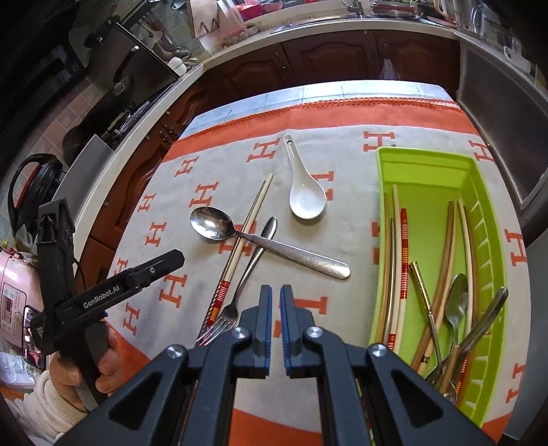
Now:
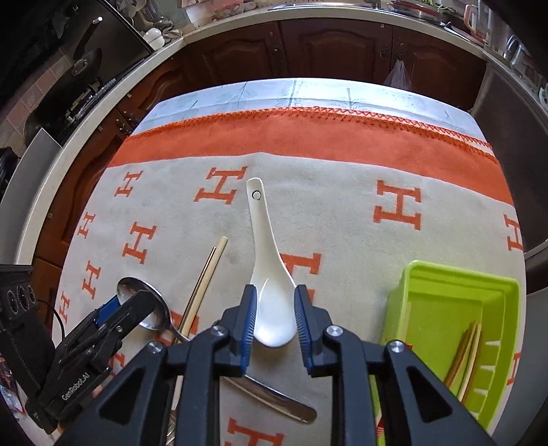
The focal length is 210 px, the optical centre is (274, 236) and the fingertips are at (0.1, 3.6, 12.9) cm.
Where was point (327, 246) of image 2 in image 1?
[337, 167]
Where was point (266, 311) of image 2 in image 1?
[303, 202]
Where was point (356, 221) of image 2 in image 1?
[353, 153]
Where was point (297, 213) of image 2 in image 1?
[315, 154]
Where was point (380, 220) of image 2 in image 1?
[367, 150]
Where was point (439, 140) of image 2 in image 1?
[408, 105]
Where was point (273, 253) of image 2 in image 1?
[304, 171]
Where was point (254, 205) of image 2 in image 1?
[289, 148]
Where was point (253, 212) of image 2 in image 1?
[289, 151]
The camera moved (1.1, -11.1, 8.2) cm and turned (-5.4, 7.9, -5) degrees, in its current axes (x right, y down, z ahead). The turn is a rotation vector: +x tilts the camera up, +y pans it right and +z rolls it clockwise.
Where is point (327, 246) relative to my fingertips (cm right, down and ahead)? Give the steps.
In image 1: (337, 167)
Lens distortion: too large to triangulate
Estimated depth ~ 16.0 cm
Right of the camera = (x - centre x) * depth / focal length = (327 - 274) * 16.0 / 210 = 4.0 cm
Down from the camera = (y - centre y) * depth / focal length = (246 - 236) * 16.0 / 210 = 0.8 cm
From the fingertips = (right, down, depth) - fingertips = (4.0, 0.8, 16.0) - (0.1, 3.6, 12.9) = (3.9, -2.8, 3.1) cm
Between the fingers? no
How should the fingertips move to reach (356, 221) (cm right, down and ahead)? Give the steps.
In image 1: (353, 153)
Lens distortion: too large to triangulate
Estimated depth ~ 16.3 cm
Right of the camera ~ 6.7 cm
Down from the camera ~ -1.2 cm
From the fingertips = (right, down, depth) - fingertips = (6.7, -1.2, 16.3) - (0.1, 3.6, 12.9) = (6.6, -4.8, 3.4) cm
Between the fingers? no
